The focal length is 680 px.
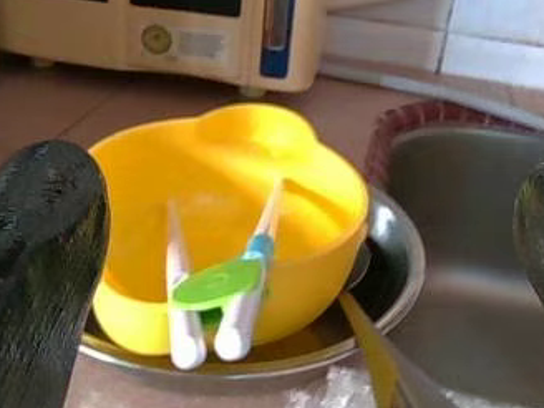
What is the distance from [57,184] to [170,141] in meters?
0.20

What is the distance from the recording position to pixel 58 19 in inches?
16.57

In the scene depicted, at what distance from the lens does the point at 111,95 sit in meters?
0.44

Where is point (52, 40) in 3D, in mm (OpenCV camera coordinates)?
(-143, -106, 429)

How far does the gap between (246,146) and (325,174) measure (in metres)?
0.04

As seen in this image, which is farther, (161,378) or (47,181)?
(161,378)

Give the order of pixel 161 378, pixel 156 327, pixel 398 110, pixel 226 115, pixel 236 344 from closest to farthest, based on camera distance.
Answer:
pixel 236 344
pixel 156 327
pixel 161 378
pixel 226 115
pixel 398 110

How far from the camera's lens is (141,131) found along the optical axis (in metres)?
0.27

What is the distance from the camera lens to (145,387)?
0.23 meters

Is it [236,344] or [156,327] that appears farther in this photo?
[156,327]

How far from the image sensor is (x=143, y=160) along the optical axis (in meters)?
0.27

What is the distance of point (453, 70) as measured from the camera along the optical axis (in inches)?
21.91

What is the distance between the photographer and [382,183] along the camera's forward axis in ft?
1.29

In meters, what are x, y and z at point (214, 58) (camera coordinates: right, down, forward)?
(-0.037, -0.092, 0.418)

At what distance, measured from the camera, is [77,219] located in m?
0.08

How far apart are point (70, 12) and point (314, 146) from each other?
0.22 metres

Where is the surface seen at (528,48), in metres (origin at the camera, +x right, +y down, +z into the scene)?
(0.210, -0.128, 0.539)

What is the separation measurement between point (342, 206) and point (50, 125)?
0.21 metres

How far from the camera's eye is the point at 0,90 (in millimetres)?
424

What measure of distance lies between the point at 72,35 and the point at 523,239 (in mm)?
380

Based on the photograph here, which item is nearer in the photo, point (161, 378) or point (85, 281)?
point (85, 281)

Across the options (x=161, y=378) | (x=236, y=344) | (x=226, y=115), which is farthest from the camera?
(x=226, y=115)

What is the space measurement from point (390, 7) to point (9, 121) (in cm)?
31.5
